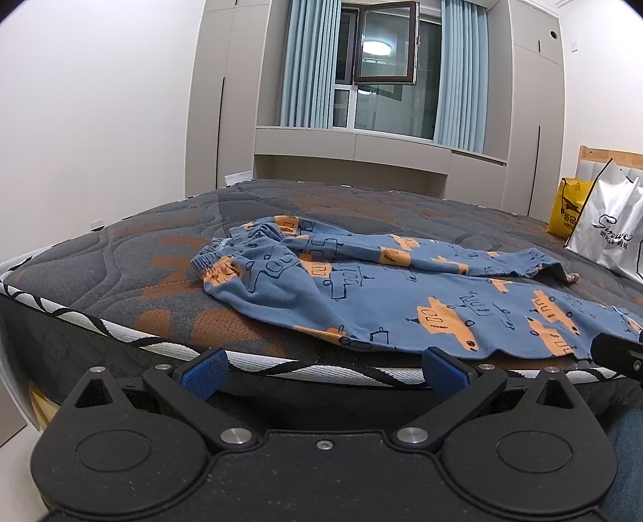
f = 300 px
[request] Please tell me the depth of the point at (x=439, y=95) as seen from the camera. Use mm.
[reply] roughly 2099 millimetres
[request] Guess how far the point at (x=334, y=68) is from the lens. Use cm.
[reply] roughly 209.0 centimetres
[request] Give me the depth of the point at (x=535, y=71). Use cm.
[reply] roughly 152.6 centimetres
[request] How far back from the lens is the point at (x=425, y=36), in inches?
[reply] roughly 81.0 inches
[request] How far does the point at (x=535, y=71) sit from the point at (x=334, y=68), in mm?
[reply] roughly 1700 millimetres
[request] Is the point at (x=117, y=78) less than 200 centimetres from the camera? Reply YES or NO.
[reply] YES
